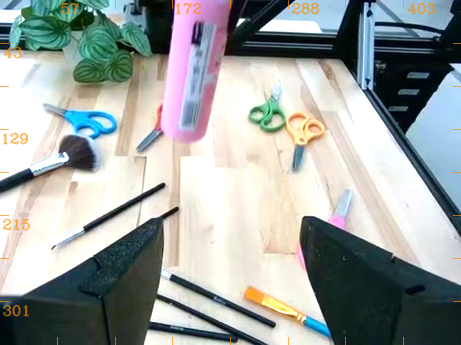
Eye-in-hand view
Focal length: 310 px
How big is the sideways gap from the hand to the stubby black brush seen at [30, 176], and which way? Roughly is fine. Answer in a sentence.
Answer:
The side-to-side move that centers the gripper on the stubby black brush seen at [30, 176] is 22cm left.
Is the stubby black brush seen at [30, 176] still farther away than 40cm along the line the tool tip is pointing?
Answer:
No
